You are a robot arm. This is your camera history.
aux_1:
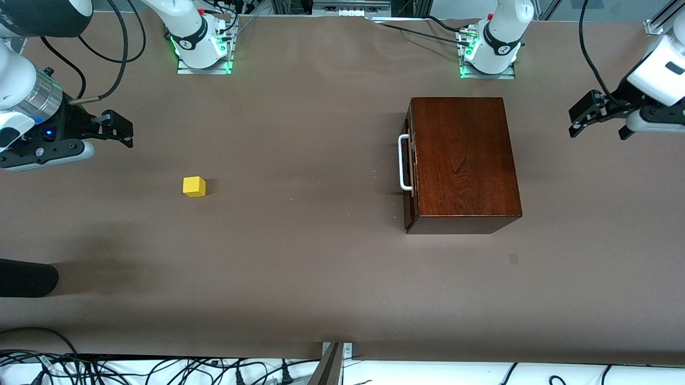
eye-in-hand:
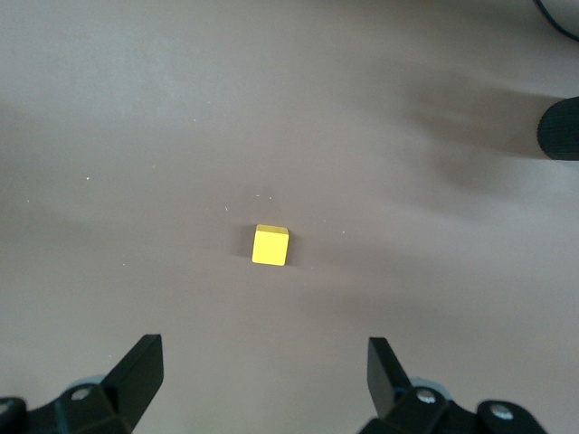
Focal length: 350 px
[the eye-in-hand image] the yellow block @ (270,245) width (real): 0.052 metres
